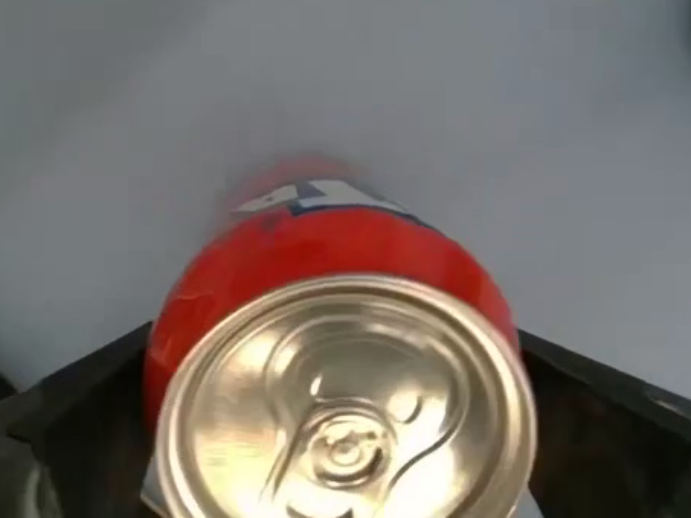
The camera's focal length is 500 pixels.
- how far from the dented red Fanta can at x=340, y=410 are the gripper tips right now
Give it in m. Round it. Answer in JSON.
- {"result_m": 0.03}
